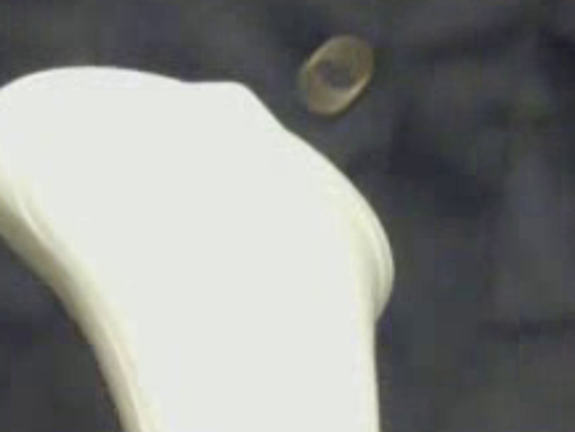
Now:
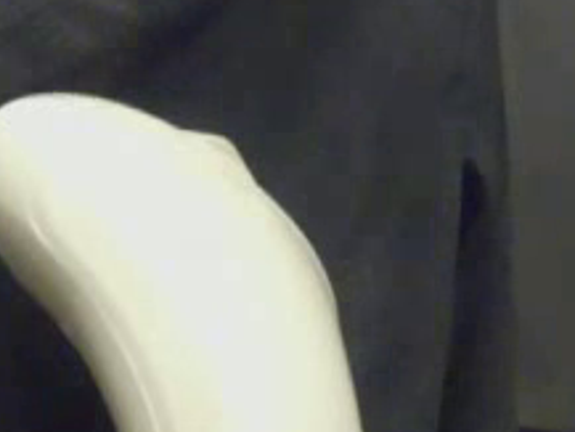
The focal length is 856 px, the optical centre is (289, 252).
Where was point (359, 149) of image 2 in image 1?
out of view
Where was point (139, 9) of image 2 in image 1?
out of view
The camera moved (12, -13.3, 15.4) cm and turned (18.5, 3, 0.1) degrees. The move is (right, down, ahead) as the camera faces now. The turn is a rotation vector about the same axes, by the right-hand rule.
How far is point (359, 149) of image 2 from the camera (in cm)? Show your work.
In image 1: out of view, so can't triangulate
Estimated depth ~ 24.6 cm
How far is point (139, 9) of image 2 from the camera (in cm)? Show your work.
In image 1: out of view, so can't triangulate
Estimated depth ~ 20.5 cm
